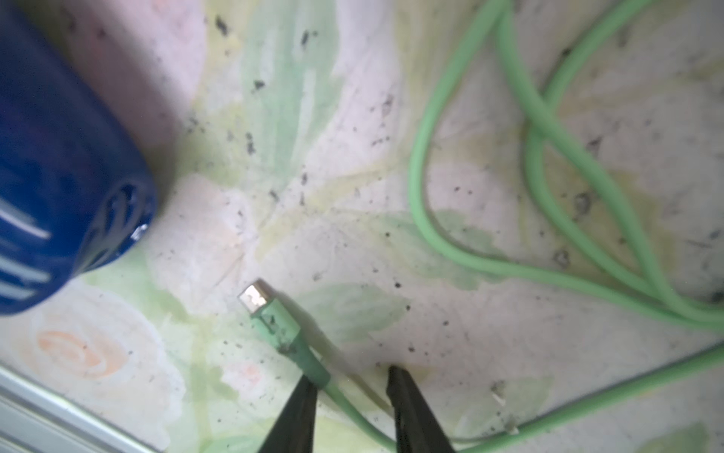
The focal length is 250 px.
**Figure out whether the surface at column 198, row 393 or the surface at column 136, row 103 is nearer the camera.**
the surface at column 136, row 103

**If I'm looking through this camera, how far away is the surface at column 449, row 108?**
around 6.1 cm

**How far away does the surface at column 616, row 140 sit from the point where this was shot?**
around 6.3 cm

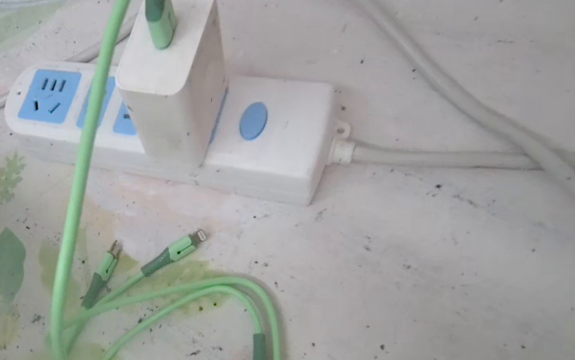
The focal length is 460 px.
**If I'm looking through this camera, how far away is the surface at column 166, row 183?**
around 26.7 cm

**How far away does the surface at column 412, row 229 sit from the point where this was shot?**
around 25.4 cm

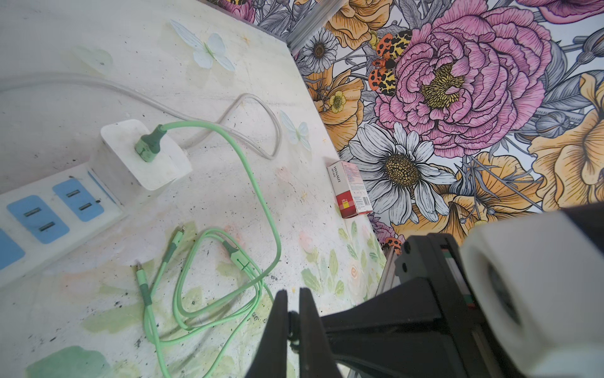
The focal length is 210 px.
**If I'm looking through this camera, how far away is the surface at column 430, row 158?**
around 60.0 cm

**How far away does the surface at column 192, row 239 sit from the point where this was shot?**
around 25.1 cm

